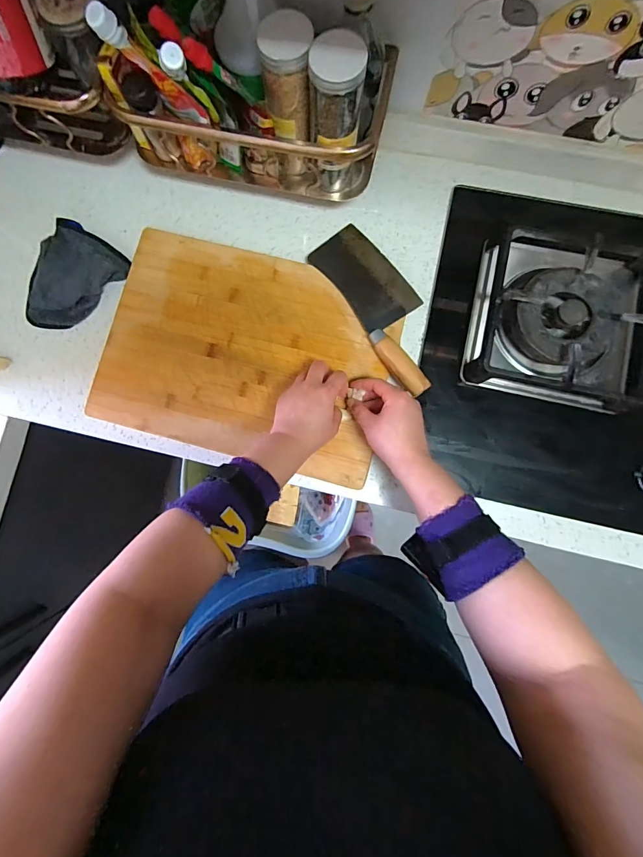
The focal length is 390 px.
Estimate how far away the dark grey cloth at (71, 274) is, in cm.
58.3
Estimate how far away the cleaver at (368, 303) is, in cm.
54.7
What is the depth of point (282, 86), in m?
0.436
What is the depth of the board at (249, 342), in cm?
56.4
